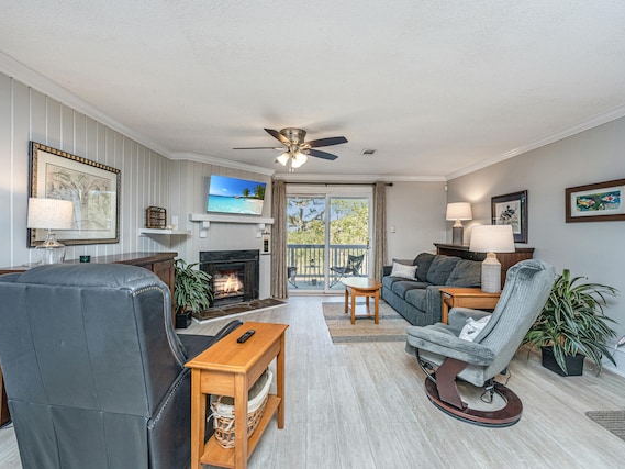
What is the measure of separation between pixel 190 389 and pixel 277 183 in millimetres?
4579

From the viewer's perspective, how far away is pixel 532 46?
1.79 m

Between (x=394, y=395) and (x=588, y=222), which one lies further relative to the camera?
(x=588, y=222)

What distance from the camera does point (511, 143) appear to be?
372 cm

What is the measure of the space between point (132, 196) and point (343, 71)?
2.84 meters

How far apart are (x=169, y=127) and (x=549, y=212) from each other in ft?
14.6

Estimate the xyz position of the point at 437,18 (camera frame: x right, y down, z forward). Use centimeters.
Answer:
(66, -114, 157)

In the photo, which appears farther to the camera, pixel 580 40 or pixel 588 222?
pixel 588 222

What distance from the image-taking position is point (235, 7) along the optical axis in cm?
153

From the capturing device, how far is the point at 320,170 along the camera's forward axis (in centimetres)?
537

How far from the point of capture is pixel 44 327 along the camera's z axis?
1.14 meters

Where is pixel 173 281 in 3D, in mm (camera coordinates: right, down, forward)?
(-1568, 531, 3392)

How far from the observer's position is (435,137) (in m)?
3.58

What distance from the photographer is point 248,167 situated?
5.07 m

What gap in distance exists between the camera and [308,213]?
596 cm

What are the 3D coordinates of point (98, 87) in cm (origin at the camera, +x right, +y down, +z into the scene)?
(-171, -118, 242)

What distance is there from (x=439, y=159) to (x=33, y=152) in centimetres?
471

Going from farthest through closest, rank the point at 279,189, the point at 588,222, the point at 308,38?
1. the point at 279,189
2. the point at 588,222
3. the point at 308,38

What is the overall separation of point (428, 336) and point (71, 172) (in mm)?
3174

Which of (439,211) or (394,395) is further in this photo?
(439,211)

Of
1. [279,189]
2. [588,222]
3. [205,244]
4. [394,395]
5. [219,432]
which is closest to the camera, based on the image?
[219,432]

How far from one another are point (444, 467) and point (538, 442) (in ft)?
2.19

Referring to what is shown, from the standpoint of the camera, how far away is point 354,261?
5.99 metres
